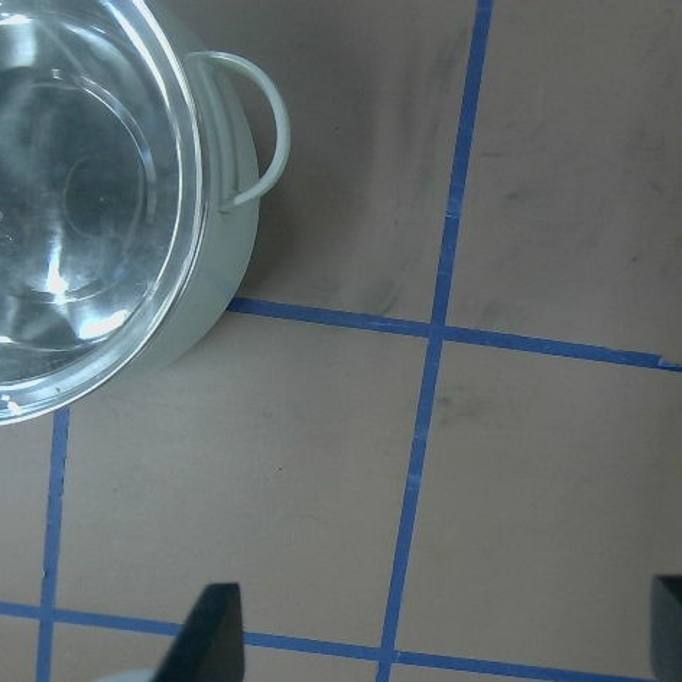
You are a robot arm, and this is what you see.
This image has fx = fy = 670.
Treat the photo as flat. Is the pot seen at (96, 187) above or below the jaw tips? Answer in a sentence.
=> In the photo, the pot seen at (96, 187) is above the jaw tips.
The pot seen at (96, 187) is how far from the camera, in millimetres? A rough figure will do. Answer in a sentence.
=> It's about 391 millimetres away.
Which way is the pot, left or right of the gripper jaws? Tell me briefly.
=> Left, that's it.
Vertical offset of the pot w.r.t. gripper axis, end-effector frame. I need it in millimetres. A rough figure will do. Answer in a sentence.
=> Jog 130 millimetres up.
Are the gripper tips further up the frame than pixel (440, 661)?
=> Yes.
